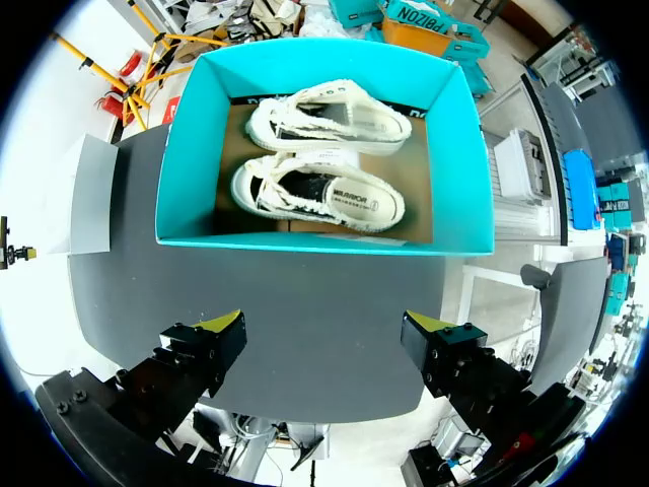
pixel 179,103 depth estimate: 0.191 m
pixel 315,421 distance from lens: 0.355 m
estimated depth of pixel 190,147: 0.239 m
